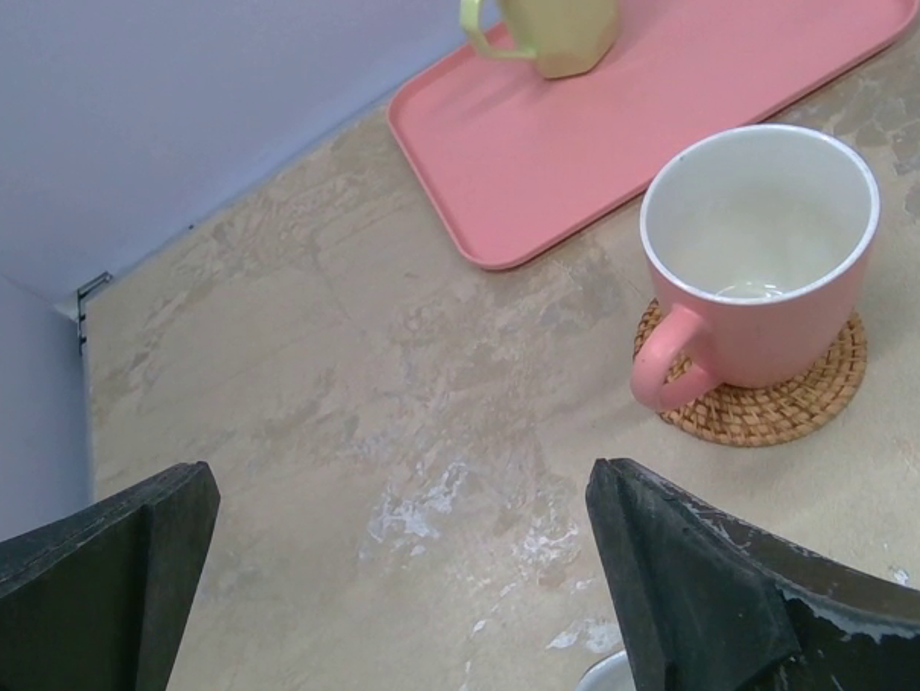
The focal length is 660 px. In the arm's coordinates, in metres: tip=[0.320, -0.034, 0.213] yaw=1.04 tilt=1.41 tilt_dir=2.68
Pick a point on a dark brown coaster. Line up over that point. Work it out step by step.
Dark brown coaster: at (748, 419)
Going straight down, the gripper lands at: (594, 627)
Gap right in the picture ~ 0.087 m
Gap up in the picture ~ 0.086 m
Picture right, in the arm's axes = (cos(yaw), sin(yaw)) = (cos(1.04), sin(1.04)) = (0.506, 0.862)
Picture up, in the arm's axes = (-sin(yaw), cos(yaw)) = (-0.862, 0.506)
Move = gap right * picture right + gap up * picture up = 0.087 * (0.506, 0.862) + 0.086 * (-0.862, 0.506) = (-0.030, 0.119) m
Goal = tip + move = (0.320, -0.034) + (-0.030, 0.119) = (0.290, 0.085) m
Distance to move = sqrt((-0.030)**2 + 0.119**2) = 0.123 m
Lined up before the move (within 0.02 m)? 0.123 >= 0.02, so no
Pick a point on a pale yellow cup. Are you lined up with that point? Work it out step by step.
Pale yellow cup: at (564, 28)
Going straight down, the gripper lands at: (594, 627)
Gap right in the picture ~ 0.040 m (measured in the arm's xy plane; from this camera angle, the point appears left of the landing spot)
Gap up in the picture ~ 0.358 m
Picture right, in the arm's axes = (cos(yaw), sin(yaw)) = (cos(1.04), sin(1.04)) = (0.506, 0.862)
Picture up, in the arm's axes = (-sin(yaw), cos(yaw)) = (-0.862, 0.506)
Move = gap right * picture right + gap up * picture up = 0.040 * (0.506, 0.862) + 0.358 * (-0.862, 0.506) = (-0.288, 0.216) m
Goal = tip + move = (0.320, -0.034) + (-0.288, 0.216) = (0.032, 0.182) m
Distance to move = sqrt((-0.288)**2 + 0.216**2) = 0.360 m
Lined up (within 0.02 m)? 0.360 >= 0.02, so no
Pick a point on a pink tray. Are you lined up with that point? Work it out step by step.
Pink tray: at (534, 149)
Going straight down, the gripper lands at: (594, 627)
Gap right in the picture ~ 0.002 m
Gap up in the picture ~ 0.307 m
Picture right, in the arm's axes = (cos(yaw), sin(yaw)) = (cos(1.04), sin(1.04)) = (0.506, 0.862)
Picture up, in the arm's axes = (-sin(yaw), cos(yaw)) = (-0.862, 0.506)
Move = gap right * picture right + gap up * picture up = 0.002 * (0.506, 0.862) + 0.307 * (-0.862, 0.506) = (-0.264, 0.157) m
Goal = tip + move = (0.320, -0.034) + (-0.264, 0.157) = (0.056, 0.123) m
Distance to move = sqrt((-0.264)**2 + 0.157**2) = 0.307 m
Lined up (within 0.02 m)? 0.307 >= 0.02, so no
